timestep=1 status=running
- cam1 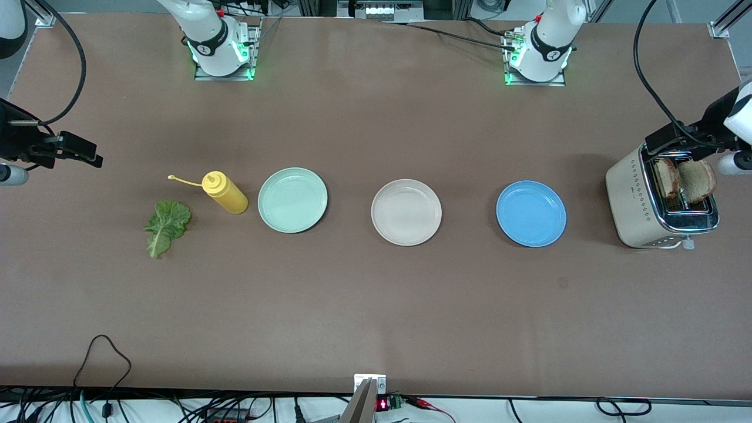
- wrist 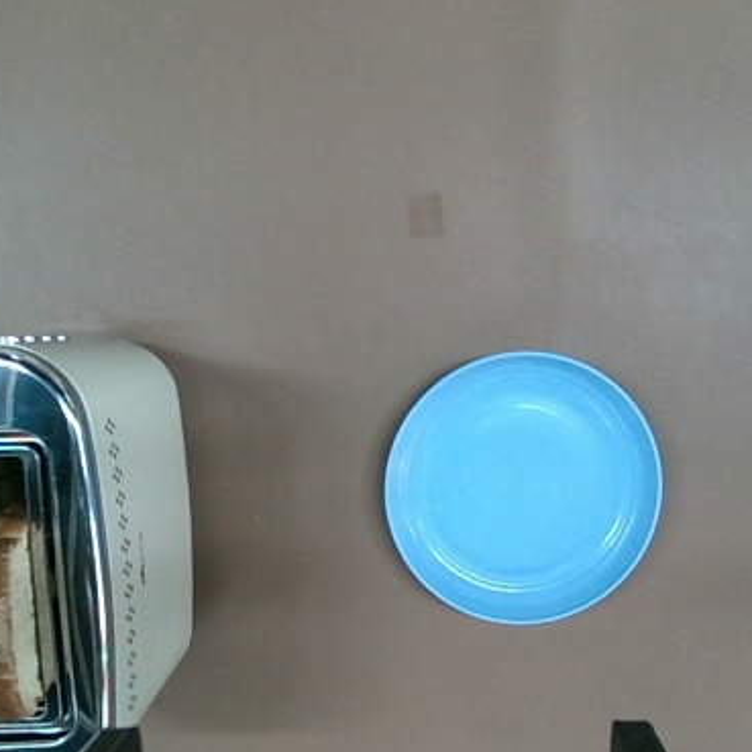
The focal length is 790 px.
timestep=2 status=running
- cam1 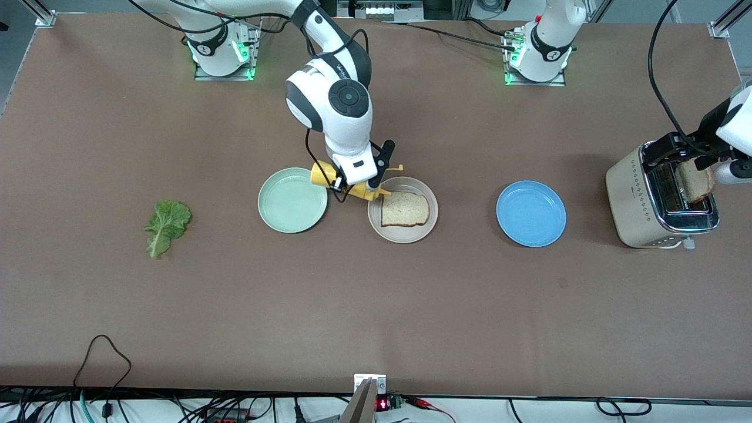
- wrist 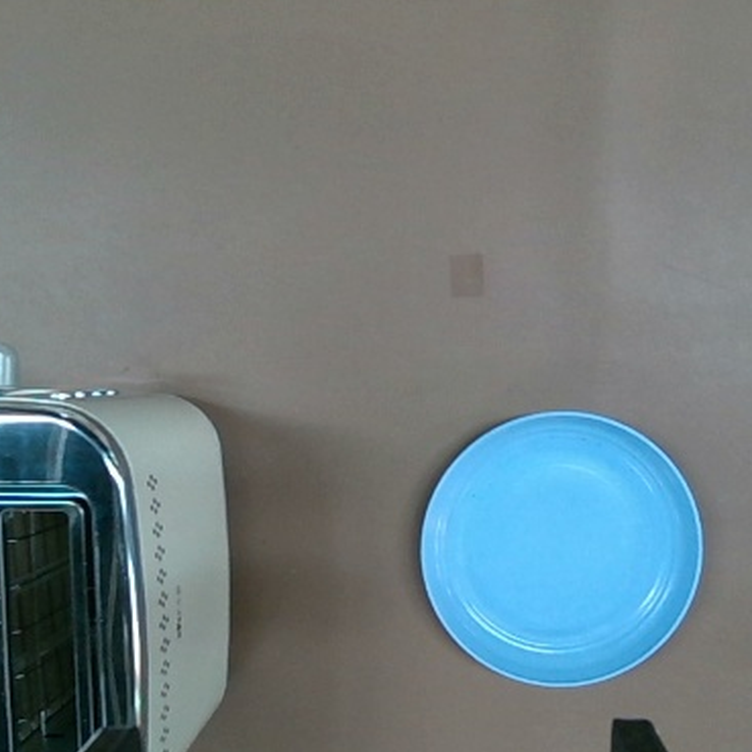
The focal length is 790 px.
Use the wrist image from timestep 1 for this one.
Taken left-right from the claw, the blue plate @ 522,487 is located eight centimetres right.
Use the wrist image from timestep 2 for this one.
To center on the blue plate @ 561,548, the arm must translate right.
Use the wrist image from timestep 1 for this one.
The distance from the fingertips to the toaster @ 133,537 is thirty-two centimetres.
